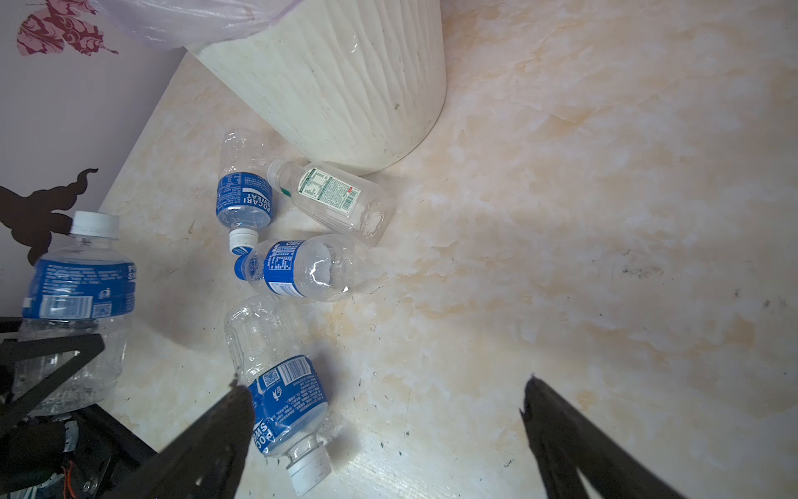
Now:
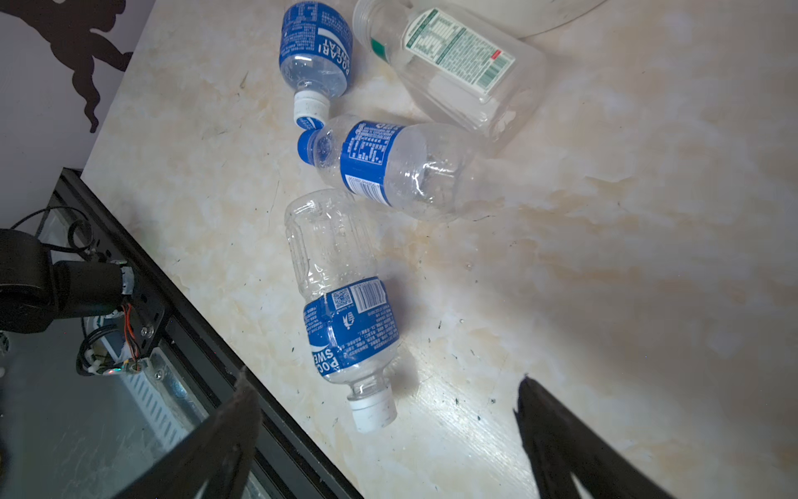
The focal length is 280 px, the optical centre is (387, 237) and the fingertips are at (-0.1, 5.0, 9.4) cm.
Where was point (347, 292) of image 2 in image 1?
[275, 370]
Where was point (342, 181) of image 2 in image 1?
[267, 287]
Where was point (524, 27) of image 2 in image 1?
[375, 166]
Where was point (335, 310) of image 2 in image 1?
[266, 388]
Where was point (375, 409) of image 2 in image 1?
[309, 468]
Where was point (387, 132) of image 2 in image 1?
[293, 246]
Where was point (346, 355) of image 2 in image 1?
[277, 423]
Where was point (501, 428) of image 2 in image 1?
[417, 455]
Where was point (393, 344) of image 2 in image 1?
[320, 407]
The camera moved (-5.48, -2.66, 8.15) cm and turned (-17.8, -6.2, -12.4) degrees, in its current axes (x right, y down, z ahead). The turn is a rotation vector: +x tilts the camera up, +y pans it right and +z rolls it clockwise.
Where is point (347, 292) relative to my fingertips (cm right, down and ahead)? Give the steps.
In image 1: (275, 370)
Lens distortion: small
With the camera's turn undone = (275, 370) rotated by (17.8, 6.2, 12.4) degrees = (302, 252)
Shift in x = 302 - 347 = -45 px
Pixels from centre = 302 - 387 = -85 px
Depth = (focal length * move right - pixels from centre * move ahead) / shift = (280 * (-5.48) - (-85) * 8.15) / (-45) = (-1534.4 - (-692.75)) / (-45) = -841.65 / (-45) = 18.7 cm
Right of the camera ≈ -2.7 cm
Down from the camera ≈ 3.4 cm
From the fingertips = (right, down, depth) - fingertips = (-2.7, 3.4, 18.7) - (-0.1, 5.0, 9.4) = (-2.6, -1.6, 9.3) cm
Between the fingers? no
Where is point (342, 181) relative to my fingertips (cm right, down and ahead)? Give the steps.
In image 1: (267, 287)
Lens distortion: small
With the camera's turn undone = (267, 287) rotated by (17.8, 6.2, 12.4) degrees = (302, 177)
Shift in x = 302 - 342 = -40 px
Pixels from centre = 302 - 387 = -85 px
Depth = (focal length * move right - pixels from centre * move ahead) / shift = (280 * (-5.48) - (-85) * 8.15) / (-40) = (-1534.4 - (-692.75)) / (-40) = -841.65 / (-40) = 21.0 cm
Right of the camera ≈ -3.4 cm
Down from the camera ≈ -3.9 cm
From the fingertips = (right, down, depth) - fingertips = (-3.4, -3.9, 21.0) - (-0.1, 5.0, 9.4) = (-3.3, -8.9, 11.6) cm
Between the fingers? no
